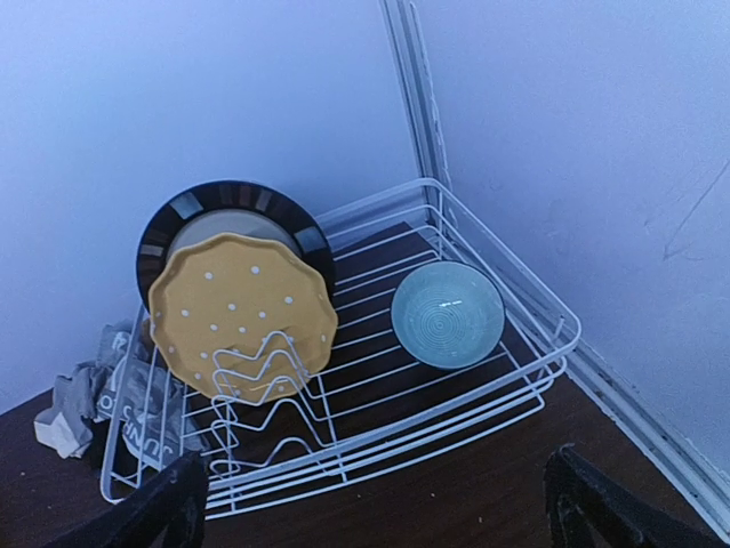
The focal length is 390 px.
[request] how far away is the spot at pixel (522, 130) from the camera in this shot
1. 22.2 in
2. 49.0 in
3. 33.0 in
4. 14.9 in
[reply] 4
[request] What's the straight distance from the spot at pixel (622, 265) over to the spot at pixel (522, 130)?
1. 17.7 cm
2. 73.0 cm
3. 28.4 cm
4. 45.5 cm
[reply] 1
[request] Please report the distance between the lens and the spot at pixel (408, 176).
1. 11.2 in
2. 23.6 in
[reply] 2
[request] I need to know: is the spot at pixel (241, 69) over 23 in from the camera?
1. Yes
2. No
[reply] 2
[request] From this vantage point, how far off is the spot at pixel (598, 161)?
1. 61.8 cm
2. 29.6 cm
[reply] 2
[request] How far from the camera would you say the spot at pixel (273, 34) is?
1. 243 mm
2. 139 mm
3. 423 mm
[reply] 3
